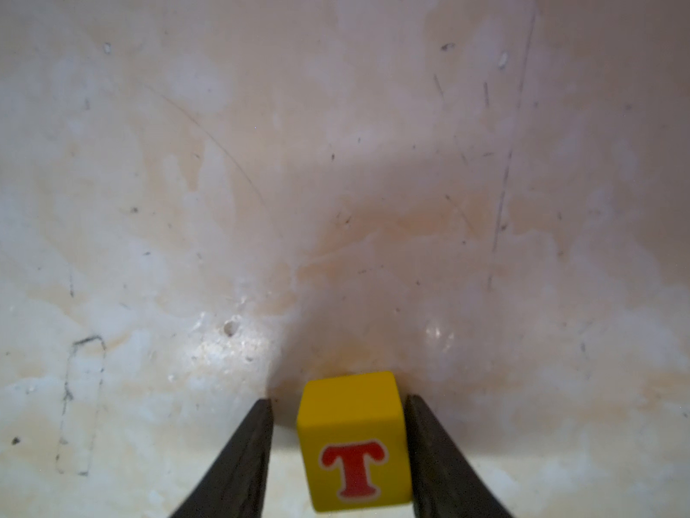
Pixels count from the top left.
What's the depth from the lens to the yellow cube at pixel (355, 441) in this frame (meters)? 0.079 m
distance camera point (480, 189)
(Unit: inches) 3.3 in
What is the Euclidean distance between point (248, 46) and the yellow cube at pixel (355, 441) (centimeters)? 10.3 cm
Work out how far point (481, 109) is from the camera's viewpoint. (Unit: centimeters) 7.9 cm
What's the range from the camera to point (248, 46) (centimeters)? 7.5 cm
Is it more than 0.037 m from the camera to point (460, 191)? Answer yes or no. yes
